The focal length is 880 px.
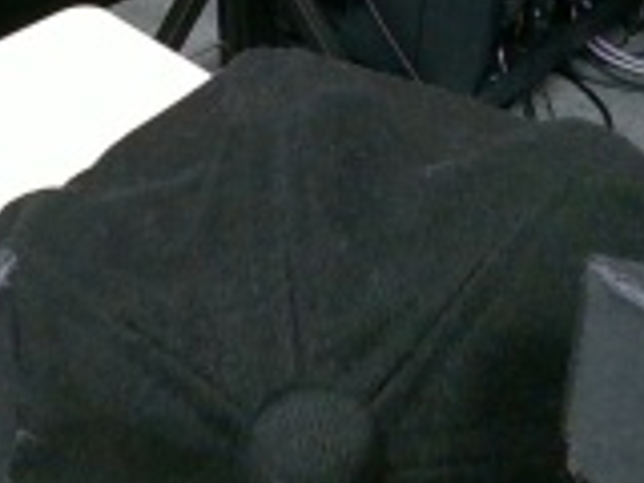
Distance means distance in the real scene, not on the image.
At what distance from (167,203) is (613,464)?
10.5cm

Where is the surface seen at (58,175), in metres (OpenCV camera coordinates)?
(-0.167, -0.042, 0.535)

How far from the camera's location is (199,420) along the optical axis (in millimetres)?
143

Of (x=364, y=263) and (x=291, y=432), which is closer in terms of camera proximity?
(x=291, y=432)

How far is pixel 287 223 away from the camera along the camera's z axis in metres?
0.16

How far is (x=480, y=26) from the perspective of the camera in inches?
59.06

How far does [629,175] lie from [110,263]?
10.4cm

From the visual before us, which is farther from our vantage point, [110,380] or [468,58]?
[468,58]

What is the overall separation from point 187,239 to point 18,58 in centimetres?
51.1

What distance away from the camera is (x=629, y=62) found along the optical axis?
69.63 inches

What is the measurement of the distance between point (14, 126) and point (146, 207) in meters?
0.43

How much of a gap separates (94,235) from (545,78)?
66.77 inches

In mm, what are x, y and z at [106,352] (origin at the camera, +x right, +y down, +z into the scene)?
(-39, 20, 153)

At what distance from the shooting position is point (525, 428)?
13.6 centimetres

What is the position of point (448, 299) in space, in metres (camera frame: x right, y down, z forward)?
(0.021, 0.010, 0.150)

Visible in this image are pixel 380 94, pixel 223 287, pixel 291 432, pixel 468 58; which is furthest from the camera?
pixel 468 58

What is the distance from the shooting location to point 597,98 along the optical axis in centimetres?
172.7

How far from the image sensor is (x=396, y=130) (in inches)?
7.61

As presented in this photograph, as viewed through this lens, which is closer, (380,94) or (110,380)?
(110,380)

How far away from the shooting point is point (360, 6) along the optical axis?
5.328 ft

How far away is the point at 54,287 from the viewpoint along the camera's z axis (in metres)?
0.17

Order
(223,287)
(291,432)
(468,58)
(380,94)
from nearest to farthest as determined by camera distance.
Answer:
(291,432), (223,287), (380,94), (468,58)

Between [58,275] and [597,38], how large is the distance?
1.78m
